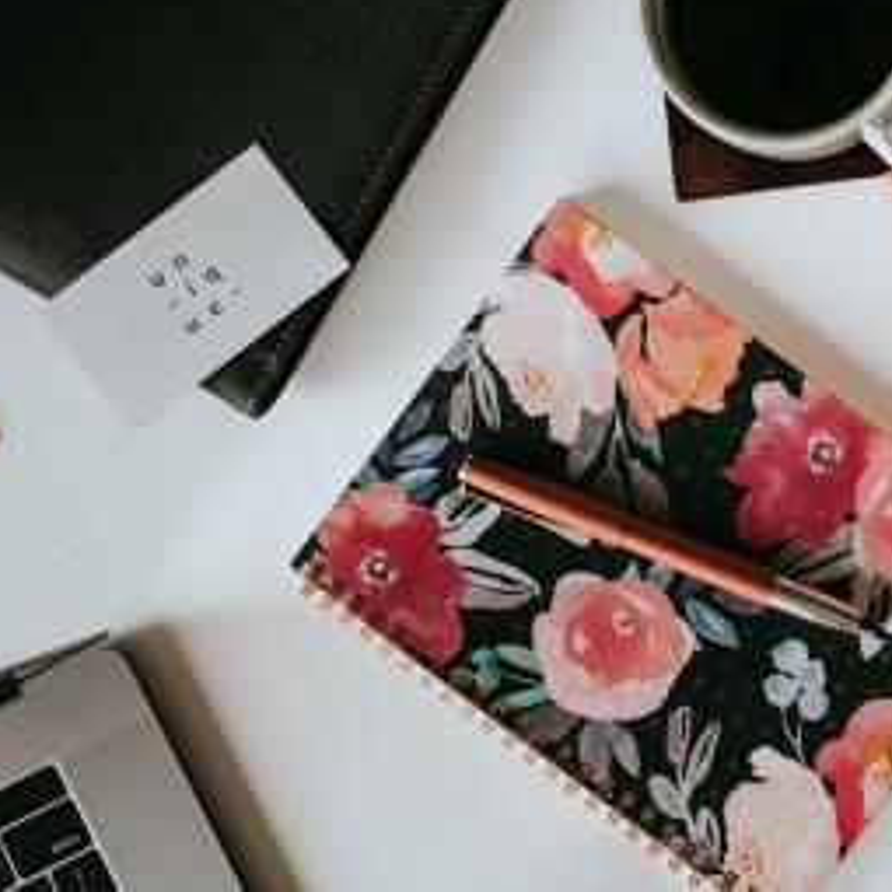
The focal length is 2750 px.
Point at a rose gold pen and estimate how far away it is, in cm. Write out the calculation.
Position in the image: (655, 543)
Edges: (463, 466), (862, 624)
Apparent span = sqrt((862 - 463)^2 + (624 - 466)^2) = 429 px
Real span: about 13.8 cm
Depth = focal length * real span / apparent span = 2750 * 13.8 / 429 = 88.5 cm
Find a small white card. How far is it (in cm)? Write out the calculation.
Position in the image: (194, 288)
Edges: (85, 369), (302, 204)
Apparent span = sqrt((302 - 85)^2 + (369 - 204)^2) = 273 px
Real span: about 8.8 cm
Depth = focal length * real span / apparent span = 2750 * 8.8 / 273 = 88.6 cm
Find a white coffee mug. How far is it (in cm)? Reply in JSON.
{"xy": [886, 99], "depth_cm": 80.3}
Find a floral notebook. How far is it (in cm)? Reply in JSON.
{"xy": [652, 638], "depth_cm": 90.1}
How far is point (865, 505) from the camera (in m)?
0.89
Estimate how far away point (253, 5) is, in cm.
88.2
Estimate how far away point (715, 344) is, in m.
0.90
